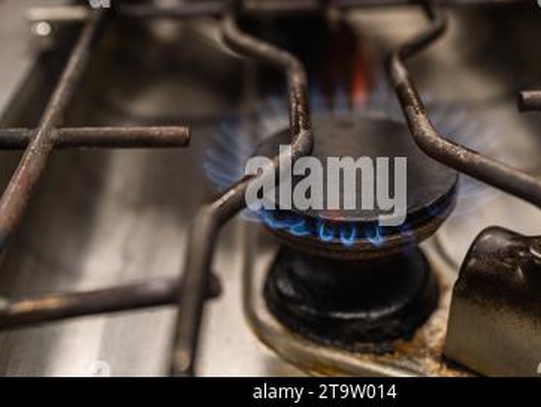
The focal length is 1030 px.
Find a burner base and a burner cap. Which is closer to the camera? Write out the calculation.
Burner base: pixel (351, 298), depth: about 51.9 cm
Burner cap: pixel (359, 220), depth: about 46.1 cm
Comparison: 46.1 < 51.9
Closer: burner cap
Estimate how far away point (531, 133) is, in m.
0.694
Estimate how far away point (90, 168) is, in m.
0.637
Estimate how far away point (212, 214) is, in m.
0.401
